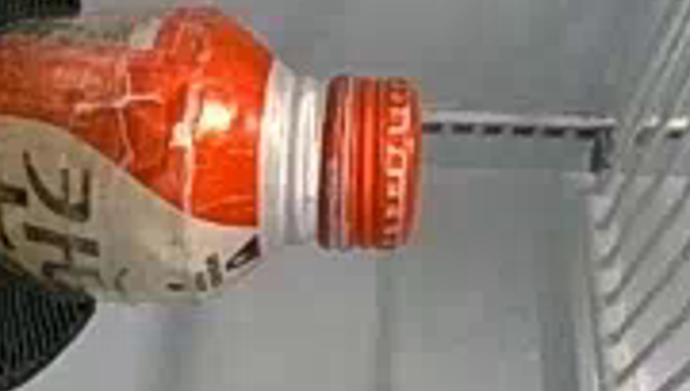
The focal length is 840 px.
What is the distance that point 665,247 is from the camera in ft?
1.208

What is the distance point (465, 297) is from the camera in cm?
38.8

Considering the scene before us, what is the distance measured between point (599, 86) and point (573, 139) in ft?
0.128

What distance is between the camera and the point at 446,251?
396 mm

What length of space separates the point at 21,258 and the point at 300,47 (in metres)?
0.210

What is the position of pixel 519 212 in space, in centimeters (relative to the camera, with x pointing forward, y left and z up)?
(40.3, -8.4, -0.8)

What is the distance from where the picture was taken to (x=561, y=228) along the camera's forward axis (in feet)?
1.314

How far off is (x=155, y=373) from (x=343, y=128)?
0.265 meters

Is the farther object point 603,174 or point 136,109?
point 603,174

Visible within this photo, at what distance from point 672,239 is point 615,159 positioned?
0.149 feet

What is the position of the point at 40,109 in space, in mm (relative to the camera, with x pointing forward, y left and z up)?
(132, 49, 14)

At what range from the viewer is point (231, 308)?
38.5 centimetres

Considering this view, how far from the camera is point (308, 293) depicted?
0.388 m

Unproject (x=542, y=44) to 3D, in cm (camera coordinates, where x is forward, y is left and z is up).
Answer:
(32.7, -7.8, 6.0)

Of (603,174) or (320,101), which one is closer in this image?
(320,101)

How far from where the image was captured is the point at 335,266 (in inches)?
15.47

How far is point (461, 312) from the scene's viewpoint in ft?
1.263

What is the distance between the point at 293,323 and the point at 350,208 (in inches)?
9.94

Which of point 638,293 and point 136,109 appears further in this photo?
point 638,293

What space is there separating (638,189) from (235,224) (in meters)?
0.271

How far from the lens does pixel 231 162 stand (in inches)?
5.01
